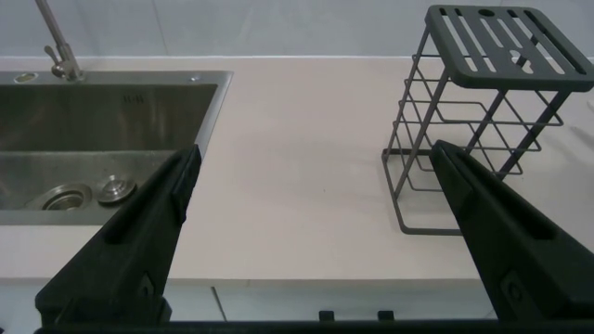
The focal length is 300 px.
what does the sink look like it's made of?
Metal, likely stainless steel
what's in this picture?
A pale countertop with a sink and tap on the left and a dark wire rack with a slotted top on the right, seen between two black gripper fingers.
How far back from the lens is point (546, 227)? I need it in centimetres.
8.1 centimeters
Which lies at the greater depth: point (364, 140) or the stainless steel sink near (112, 79)?
The stainless steel sink near (112, 79)
Point (582, 35) is how far from the camera? I need it in centimetres.
73.1 centimeters
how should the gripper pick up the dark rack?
Close the fingers gently around one of its bars or the edge of its slotted top, and lift it slowly so it stays level.
